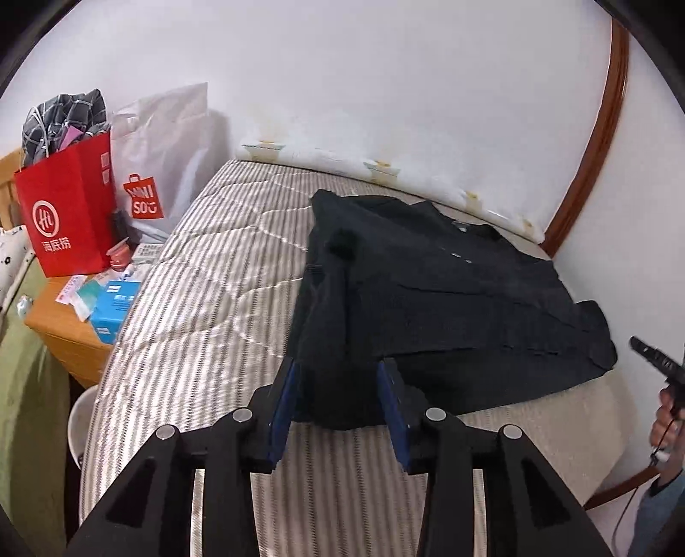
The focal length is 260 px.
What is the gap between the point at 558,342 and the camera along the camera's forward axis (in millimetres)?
260

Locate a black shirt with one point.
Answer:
(427,299)

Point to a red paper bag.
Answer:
(68, 214)

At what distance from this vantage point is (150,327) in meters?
0.17

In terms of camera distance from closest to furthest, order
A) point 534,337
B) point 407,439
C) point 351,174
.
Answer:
point 407,439
point 534,337
point 351,174

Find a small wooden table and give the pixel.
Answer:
[64, 330]

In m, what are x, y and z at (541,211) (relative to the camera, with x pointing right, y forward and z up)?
(0.646, 0.627, 0.267)

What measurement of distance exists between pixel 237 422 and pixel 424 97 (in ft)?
2.03

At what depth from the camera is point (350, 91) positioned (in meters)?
0.42

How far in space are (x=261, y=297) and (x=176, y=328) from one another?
82 mm

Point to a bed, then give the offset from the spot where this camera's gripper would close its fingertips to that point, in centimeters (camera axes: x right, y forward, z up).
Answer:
[205, 274], offset (-12.6, 10.2, 5.5)

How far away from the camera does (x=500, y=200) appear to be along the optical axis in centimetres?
60.1

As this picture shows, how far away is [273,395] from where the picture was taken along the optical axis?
0.281 ft

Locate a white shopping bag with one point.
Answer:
[167,163]

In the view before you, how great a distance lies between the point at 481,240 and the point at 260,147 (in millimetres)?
456

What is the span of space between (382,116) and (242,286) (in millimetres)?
463

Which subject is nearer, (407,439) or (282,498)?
(407,439)

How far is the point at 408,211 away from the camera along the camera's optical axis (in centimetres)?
40.0

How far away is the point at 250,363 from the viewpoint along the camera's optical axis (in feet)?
0.60

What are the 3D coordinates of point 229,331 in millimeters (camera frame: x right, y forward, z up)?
(-86, 199, -29)

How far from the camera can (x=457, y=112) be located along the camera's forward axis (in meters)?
0.45

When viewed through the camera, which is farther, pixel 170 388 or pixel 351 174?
pixel 351 174
